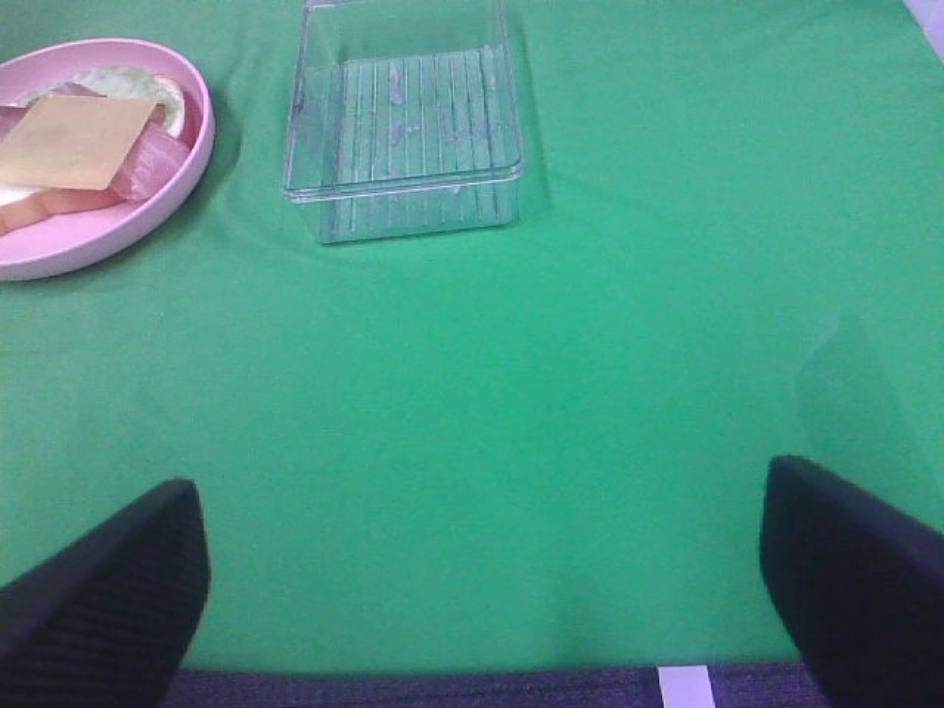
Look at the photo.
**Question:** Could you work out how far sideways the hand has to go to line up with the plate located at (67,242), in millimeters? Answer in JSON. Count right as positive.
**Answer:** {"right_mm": -236}

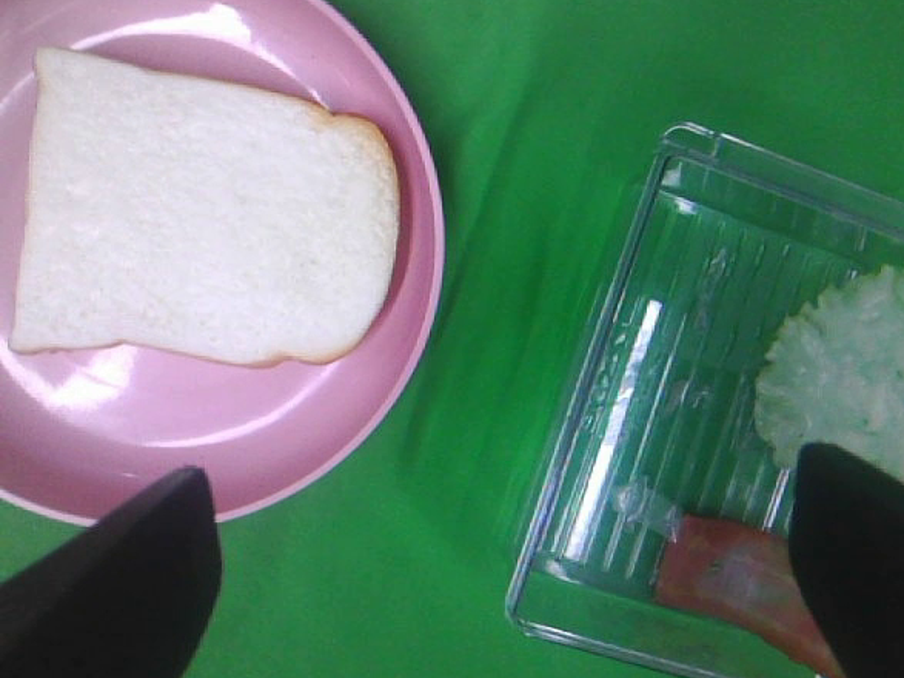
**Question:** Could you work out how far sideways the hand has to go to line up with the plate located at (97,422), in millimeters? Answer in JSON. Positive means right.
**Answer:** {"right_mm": -147}

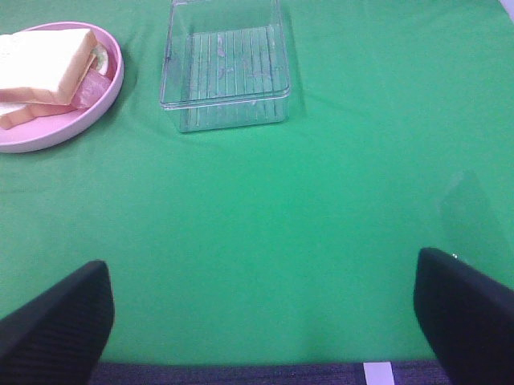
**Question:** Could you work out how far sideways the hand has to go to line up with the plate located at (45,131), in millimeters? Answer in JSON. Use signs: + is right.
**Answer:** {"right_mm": -229}

